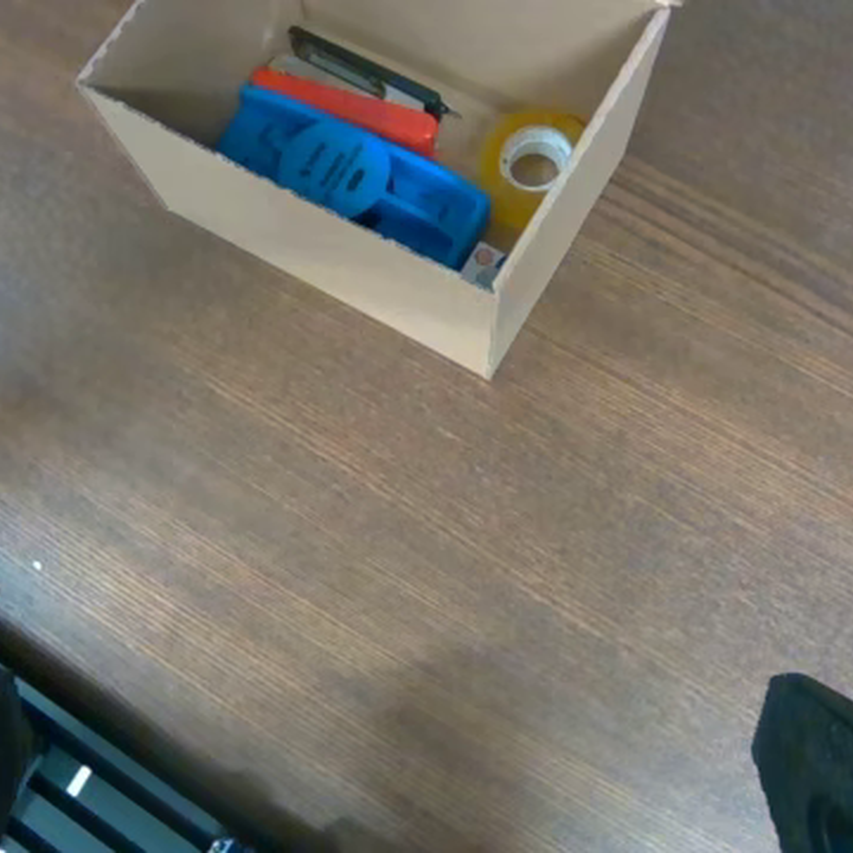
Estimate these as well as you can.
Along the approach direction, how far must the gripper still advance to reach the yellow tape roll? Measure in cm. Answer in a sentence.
Ignoring sideways offset, the yellow tape roll is ahead of the fingertips along the tool axis by 32.7cm.
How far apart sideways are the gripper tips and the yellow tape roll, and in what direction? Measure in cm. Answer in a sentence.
The horizontal offset in the image from the tool tip to the yellow tape roll is 6.4cm to the right.
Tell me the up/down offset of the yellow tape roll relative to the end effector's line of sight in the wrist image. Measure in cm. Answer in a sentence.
Relative to where the jaws point in the wrist view, the yellow tape roll is 4.0cm up.
